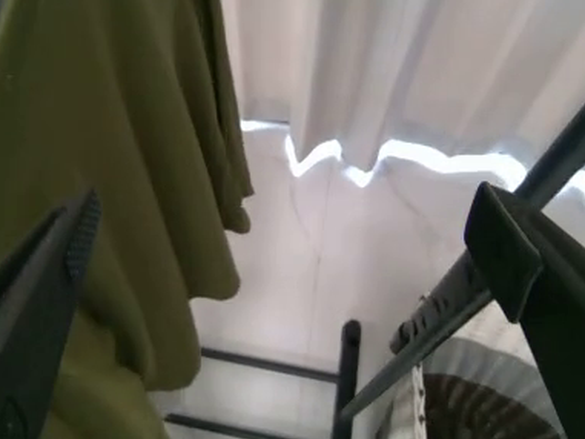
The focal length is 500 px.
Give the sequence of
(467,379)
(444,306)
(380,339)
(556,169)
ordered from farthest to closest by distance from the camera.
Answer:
(380,339) → (467,379) → (444,306) → (556,169)

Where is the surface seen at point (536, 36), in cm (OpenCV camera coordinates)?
(48.1, -36.4, 101.6)

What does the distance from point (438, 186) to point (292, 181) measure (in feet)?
1.251

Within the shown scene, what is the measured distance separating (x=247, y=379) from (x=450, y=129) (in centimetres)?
79.5

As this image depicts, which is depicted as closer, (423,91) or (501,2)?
(501,2)

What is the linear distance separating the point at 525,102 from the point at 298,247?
624 mm

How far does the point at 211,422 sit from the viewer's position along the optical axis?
98.3 centimetres

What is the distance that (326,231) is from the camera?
1233 mm

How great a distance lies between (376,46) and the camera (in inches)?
41.62

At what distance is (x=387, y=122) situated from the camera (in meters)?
1.225

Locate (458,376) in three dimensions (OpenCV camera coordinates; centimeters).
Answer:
(29.3, 28.0, 91.5)

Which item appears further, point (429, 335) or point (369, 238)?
point (369, 238)

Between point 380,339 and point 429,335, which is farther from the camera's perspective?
point 380,339

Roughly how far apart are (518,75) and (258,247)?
0.691m

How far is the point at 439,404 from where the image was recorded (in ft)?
2.970

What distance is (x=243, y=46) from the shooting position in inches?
43.93

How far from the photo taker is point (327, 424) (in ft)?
3.322

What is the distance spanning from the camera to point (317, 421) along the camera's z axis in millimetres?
1014

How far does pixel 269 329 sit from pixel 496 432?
47.1cm

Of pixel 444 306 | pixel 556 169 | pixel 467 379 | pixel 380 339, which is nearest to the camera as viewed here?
pixel 556 169

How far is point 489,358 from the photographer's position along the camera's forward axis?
0.851m

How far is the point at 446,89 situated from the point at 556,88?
0.230 metres

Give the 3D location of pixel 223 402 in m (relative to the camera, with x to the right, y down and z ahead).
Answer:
(-0.143, 0.376, 1.011)
